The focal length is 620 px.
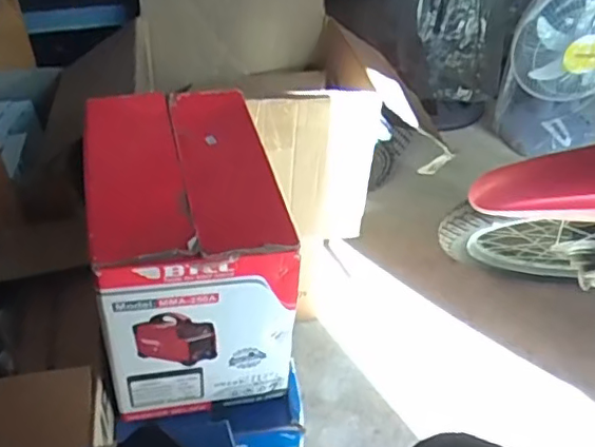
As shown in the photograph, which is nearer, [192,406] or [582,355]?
[192,406]

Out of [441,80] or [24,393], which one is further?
[441,80]

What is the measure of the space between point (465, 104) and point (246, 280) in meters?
1.480

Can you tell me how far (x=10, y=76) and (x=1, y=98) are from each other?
54mm

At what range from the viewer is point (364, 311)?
1.468 meters

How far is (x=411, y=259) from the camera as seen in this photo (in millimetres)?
1603

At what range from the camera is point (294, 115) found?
107.0 centimetres

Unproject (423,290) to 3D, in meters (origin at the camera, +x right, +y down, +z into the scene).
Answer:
(0.312, 0.166, 1.538)

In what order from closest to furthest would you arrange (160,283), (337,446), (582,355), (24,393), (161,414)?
(160,283) < (24,393) < (161,414) < (337,446) < (582,355)

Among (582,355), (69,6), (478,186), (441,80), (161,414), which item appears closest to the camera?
(161,414)

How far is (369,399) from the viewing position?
1.223 meters

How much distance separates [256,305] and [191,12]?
0.860m

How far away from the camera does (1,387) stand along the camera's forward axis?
765mm

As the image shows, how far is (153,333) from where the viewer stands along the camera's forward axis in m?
0.738

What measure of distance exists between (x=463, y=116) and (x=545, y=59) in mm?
335

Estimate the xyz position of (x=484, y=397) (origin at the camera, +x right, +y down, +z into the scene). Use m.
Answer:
(0.405, 0.377, 1.342)

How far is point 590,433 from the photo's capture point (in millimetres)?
1232

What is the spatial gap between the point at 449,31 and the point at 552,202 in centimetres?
120.6

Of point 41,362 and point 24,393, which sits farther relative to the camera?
point 41,362

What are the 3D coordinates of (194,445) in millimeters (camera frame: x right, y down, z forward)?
(-102, 220, 614)

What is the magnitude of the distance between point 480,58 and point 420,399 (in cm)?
109.1

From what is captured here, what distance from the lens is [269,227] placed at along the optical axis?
752 mm

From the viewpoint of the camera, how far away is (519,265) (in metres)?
1.422
